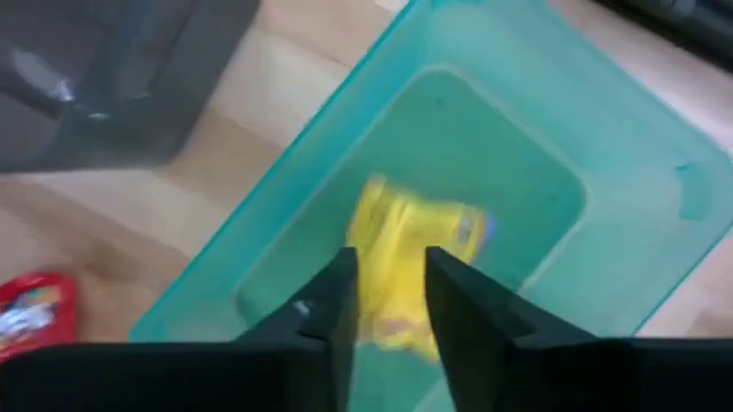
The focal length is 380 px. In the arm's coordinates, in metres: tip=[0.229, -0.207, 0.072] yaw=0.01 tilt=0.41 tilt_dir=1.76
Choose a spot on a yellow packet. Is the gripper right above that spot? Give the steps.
Yellow packet: pixel (403, 269)
Where the gripper would land: (398, 256)
Error right in the picture ≈ 0.002 m
Error up in the picture ≈ -0.005 m
Picture right, in the arm's axes = (cos(yaw), sin(yaw)) = (cos(0.01), sin(0.01)) = (1.000, 0.010)
Picture up, in the arm's axes = (-sin(yaw), cos(yaw)) = (-0.010, 1.000)
Move = error right × picture right + error up × picture up = 0.002 × (1.000, 0.010) + (-0.005) × (-0.010, 1.000) = (0.002, -0.005) m
Target = tip + move = (0.229, -0.207) + (0.002, -0.005) = (0.231, -0.212) m
Length of the move = √(0.002² + (-0.005)²) = 0.005 m
Lined up (within 0.02 m)? 0.005 < 0.02, so yes
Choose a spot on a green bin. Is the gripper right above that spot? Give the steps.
Green bin: pixel (624, 161)
Where the gripper would land: (398, 256)
Error right in the picture ≈ 0.112 m
Error up in the picture ≈ 0.045 m
Picture right, in the arm's axes = (cos(yaw), sin(yaw)) = (cos(0.01), sin(0.01)) = (1.000, 0.010)
Picture up, in the arm's axes = (-sin(yaw), cos(yaw)) = (-0.010, 1.000)
Move = error right × picture right + error up × picture up = 0.112 × (1.000, 0.010) + 0.045 × (-0.010, 1.000) = (0.112, 0.046) m
Target = tip + move = (0.229, -0.207) + (0.112, 0.046) = (0.341, -0.161) m
Length of the move = √(0.112² + 0.046²) = 0.121 m
Lined up (within 0.02 m)? 0.121 ≥ 0.02, so no
